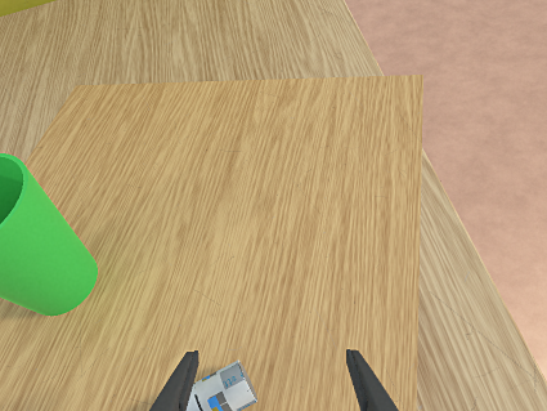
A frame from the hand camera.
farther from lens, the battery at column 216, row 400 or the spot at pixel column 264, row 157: spot at pixel column 264, row 157
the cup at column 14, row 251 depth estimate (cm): 24.6
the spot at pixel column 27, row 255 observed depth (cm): 25.5
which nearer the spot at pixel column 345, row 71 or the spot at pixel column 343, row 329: spot at pixel column 343, row 329
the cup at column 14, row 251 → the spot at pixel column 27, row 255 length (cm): 1.0
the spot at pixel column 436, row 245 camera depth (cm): 29.4
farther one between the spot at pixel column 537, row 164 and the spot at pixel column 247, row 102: spot at pixel column 537, row 164
